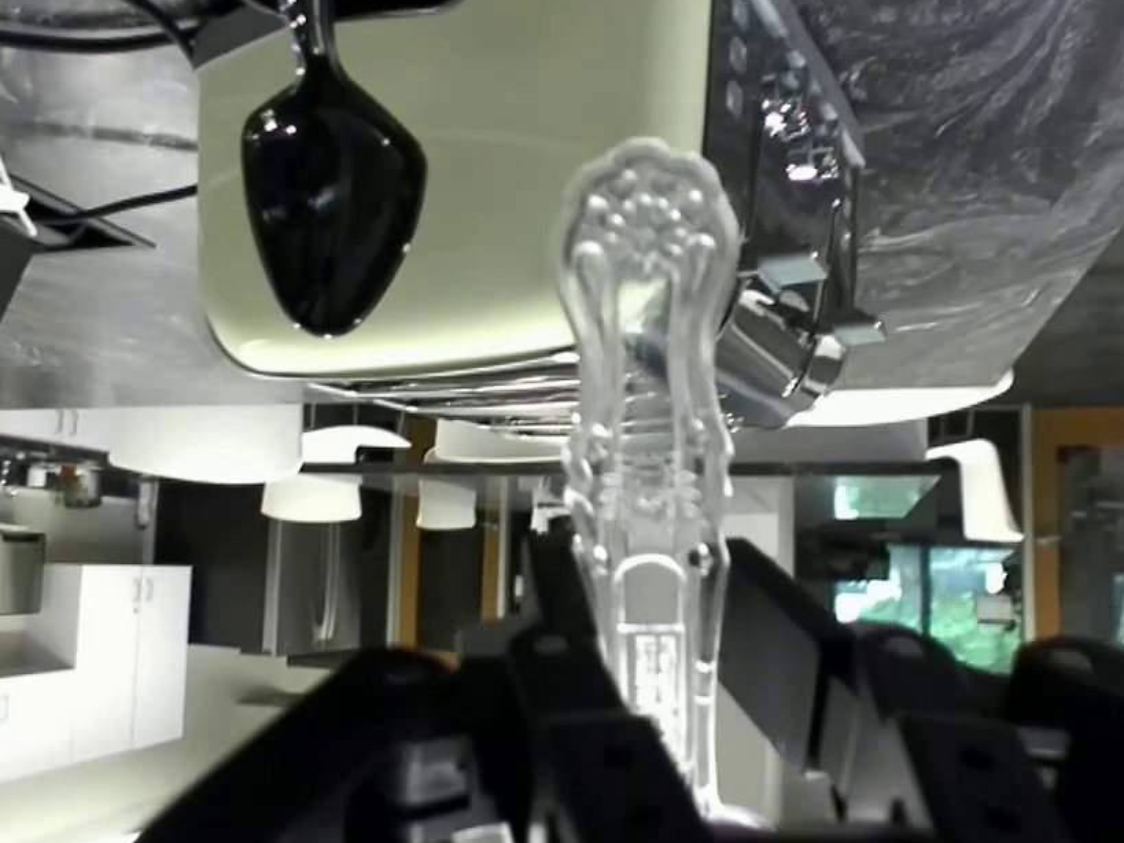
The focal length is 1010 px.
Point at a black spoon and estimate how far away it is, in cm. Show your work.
Pixel: (331, 153)
Opposite edges: (243, 164), (426, 164)
Apparent size = 426 - 243 = 183 px
Actual size ≈ 5.2 cm
Depth = focal length · actual size / apparent size = 1010 · 5.2 / 183 = 28.7 cm
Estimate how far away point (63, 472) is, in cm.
466.7
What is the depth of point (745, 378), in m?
0.466
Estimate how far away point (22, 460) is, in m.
4.502
